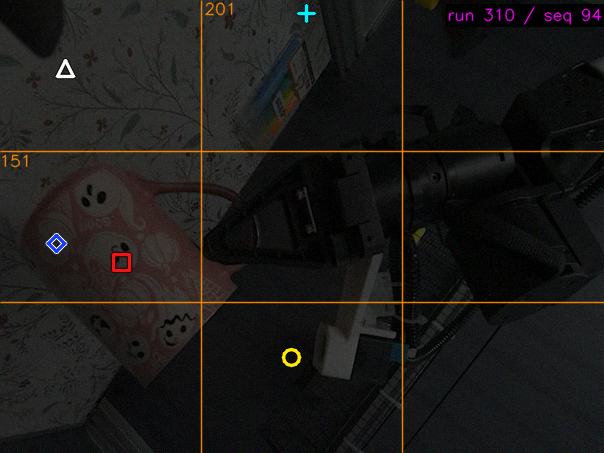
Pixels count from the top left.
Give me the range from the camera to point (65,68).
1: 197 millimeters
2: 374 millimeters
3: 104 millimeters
2: 374 millimeters
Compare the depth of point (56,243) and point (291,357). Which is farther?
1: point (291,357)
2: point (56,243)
1: point (291,357)
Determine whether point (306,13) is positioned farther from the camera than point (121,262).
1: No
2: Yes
2: Yes
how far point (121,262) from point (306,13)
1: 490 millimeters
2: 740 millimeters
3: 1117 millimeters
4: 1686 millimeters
1: 490 millimeters
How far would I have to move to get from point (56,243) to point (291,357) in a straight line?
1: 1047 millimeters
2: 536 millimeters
2: 536 millimeters
